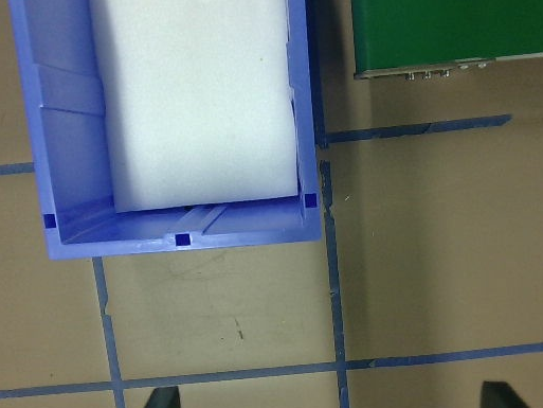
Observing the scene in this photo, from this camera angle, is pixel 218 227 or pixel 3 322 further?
pixel 3 322

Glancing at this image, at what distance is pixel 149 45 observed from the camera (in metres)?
0.428

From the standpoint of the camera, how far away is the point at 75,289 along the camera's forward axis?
0.503 meters

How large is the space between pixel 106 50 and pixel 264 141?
15.7 cm

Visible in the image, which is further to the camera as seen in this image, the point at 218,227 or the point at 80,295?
the point at 80,295

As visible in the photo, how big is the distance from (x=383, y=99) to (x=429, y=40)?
3.37 inches

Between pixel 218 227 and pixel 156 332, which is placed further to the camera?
pixel 156 332

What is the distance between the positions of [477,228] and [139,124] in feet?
1.083

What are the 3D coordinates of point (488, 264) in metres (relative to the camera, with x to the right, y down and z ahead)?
(0.212, 0.059, 0.470)

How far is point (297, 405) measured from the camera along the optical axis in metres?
0.504

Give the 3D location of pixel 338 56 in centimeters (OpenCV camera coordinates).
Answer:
(6.2, -13.6, 45.5)

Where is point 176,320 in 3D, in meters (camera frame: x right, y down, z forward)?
(-0.097, 0.119, 0.500)

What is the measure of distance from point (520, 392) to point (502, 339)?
62 mm

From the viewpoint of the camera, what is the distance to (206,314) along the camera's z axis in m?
0.497

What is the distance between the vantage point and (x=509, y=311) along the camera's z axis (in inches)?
18.70

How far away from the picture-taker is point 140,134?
43.8cm

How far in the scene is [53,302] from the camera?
19.96 inches

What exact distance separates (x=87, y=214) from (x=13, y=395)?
0.268 meters

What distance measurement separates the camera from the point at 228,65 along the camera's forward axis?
1.390 feet

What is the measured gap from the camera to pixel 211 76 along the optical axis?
1.396 feet

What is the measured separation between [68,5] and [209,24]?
110 millimetres
